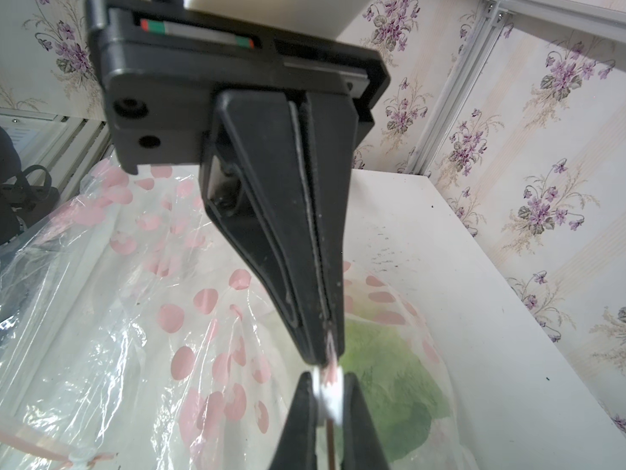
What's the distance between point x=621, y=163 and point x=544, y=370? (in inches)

About 12.2 inches.

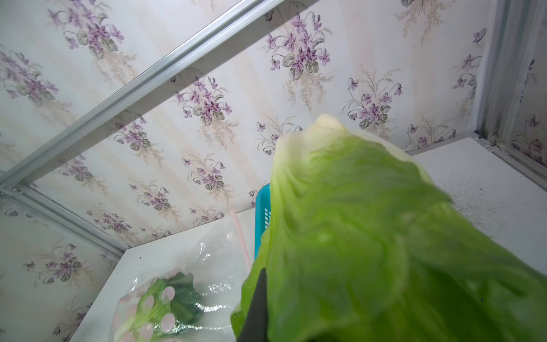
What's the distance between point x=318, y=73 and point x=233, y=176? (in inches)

About 13.3 inches.

